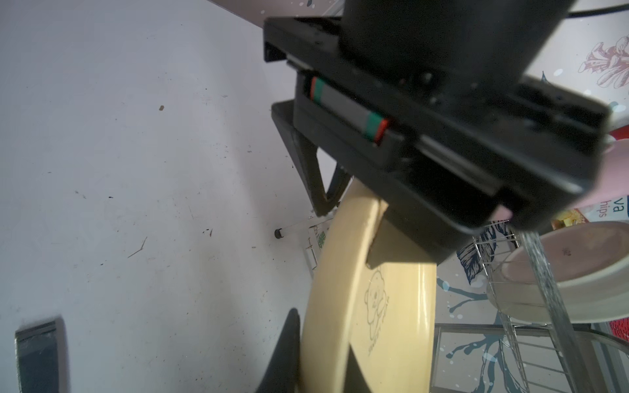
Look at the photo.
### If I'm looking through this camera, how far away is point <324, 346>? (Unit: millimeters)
approximately 64mm

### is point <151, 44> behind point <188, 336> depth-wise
yes

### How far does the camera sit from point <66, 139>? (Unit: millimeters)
approximately 219mm

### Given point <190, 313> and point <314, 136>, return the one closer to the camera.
point <314, 136>

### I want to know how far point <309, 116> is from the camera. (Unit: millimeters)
approximately 78mm

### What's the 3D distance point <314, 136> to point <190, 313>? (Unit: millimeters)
approximately 278mm

